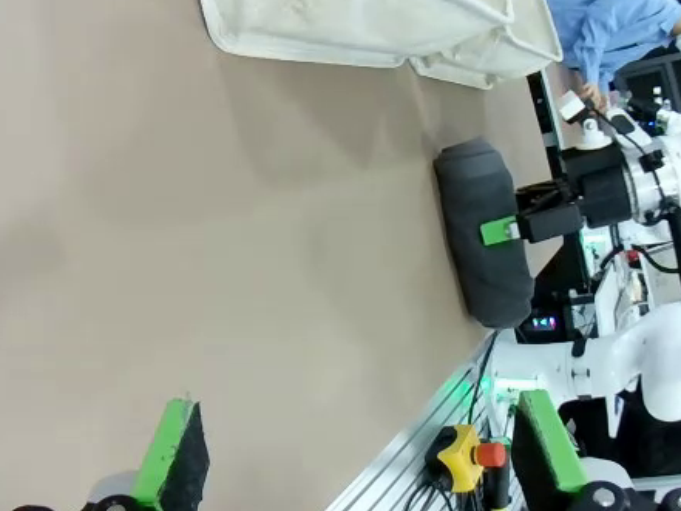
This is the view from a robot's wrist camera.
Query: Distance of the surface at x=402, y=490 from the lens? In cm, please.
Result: About 71.3 centimetres.
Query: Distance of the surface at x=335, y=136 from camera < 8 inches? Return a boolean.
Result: false
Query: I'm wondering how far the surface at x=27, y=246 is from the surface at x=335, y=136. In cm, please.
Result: 27.8 centimetres or so.
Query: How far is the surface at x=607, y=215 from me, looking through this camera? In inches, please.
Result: Estimated at 21.1 inches.
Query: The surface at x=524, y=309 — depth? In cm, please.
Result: 62.3 centimetres or so.
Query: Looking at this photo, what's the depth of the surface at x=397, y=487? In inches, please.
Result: About 27.8 inches from the camera.
